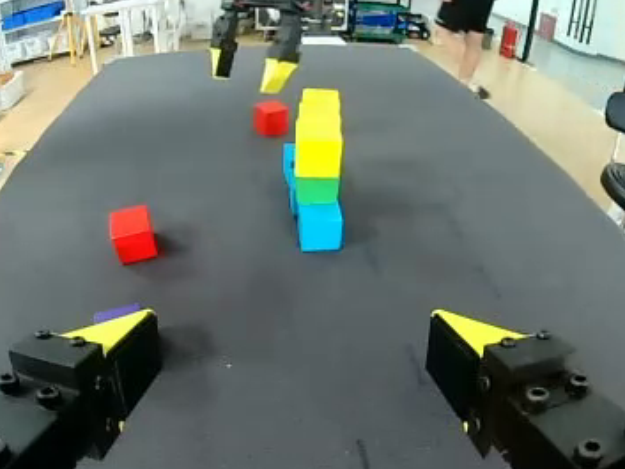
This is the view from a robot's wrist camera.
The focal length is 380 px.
**Question:** If the photo is rotated 180 degrees, on which side of the red cube located at (131,234) does the blue cube located at (321,220) appear, left or right?
**Answer:** left

**Question:** After rotating the image 360 degrees, does the blue cube located at (321,220) appear to the left of the red cube located at (131,234)?
**Answer:** no

